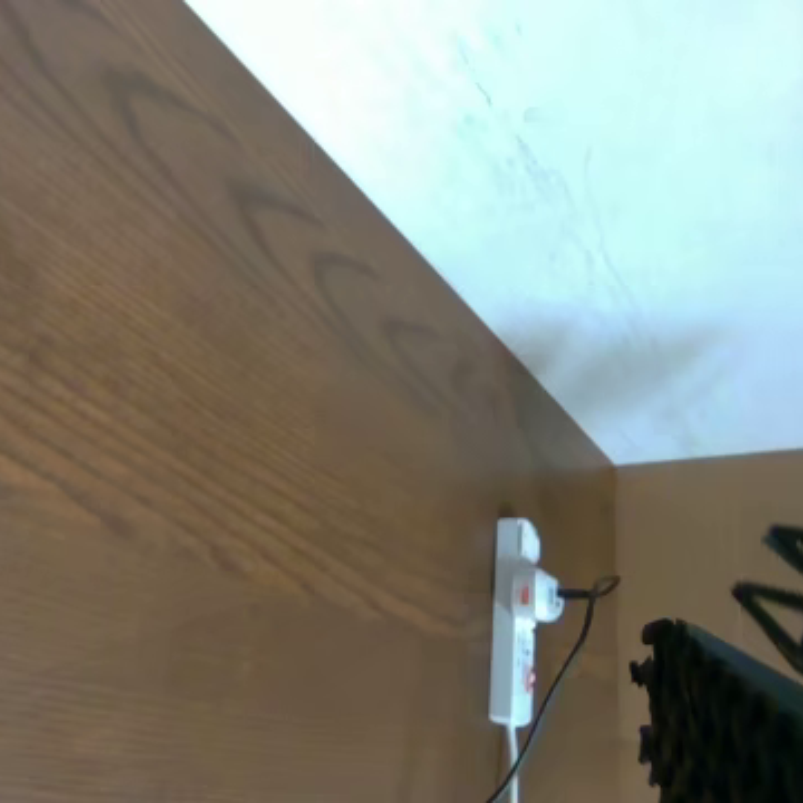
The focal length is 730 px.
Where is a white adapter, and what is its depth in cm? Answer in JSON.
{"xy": [525, 587], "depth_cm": 72.8}
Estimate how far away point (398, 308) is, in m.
0.672
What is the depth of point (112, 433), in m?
0.398
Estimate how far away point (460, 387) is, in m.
0.762
